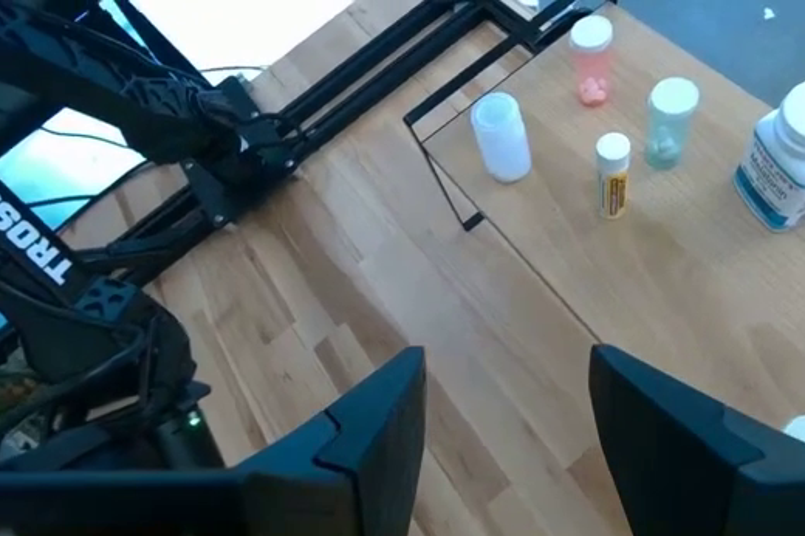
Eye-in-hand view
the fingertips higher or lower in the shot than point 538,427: Higher.
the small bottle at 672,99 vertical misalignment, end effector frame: 5.1cm up.
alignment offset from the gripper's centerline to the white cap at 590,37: 6.7cm right, 8.9cm up.
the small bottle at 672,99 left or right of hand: Right.
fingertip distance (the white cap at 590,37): 28.5cm.
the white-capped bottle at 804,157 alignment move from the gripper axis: 15.9cm right, 2.5cm up.
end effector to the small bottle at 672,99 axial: 21.6cm.
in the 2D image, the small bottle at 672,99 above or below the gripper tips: Above.
